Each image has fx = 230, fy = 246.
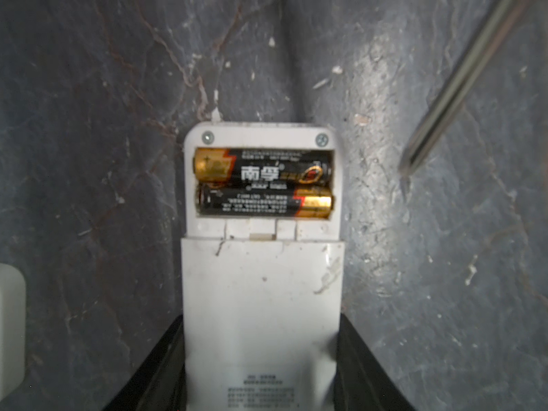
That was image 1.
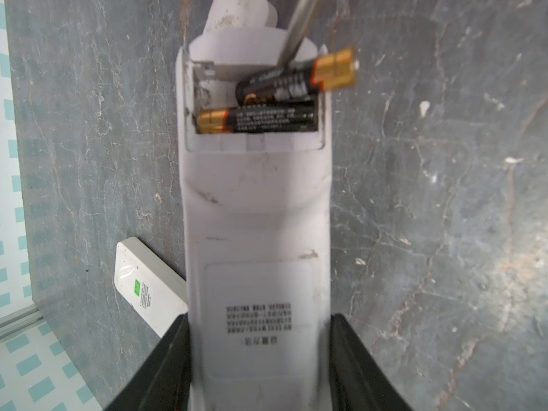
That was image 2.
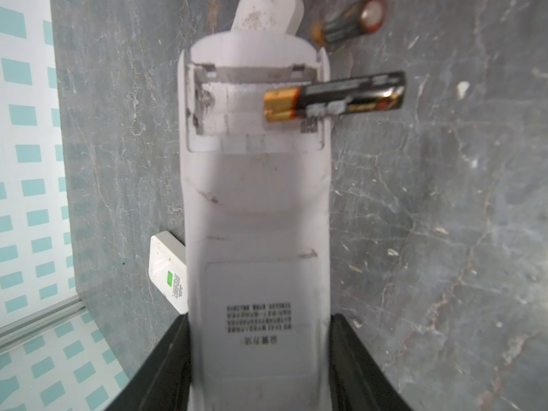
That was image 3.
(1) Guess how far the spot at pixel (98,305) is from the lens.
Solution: 16.4in
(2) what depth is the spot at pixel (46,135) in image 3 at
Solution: 14.8in
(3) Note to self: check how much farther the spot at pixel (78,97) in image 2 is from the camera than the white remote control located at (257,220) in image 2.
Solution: 5.6in
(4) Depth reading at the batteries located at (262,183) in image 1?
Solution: 2.9in
